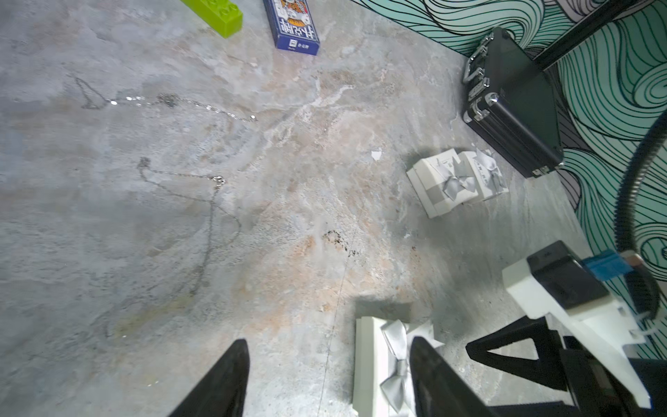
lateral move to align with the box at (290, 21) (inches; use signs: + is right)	-2.0
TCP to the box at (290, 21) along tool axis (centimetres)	32.5
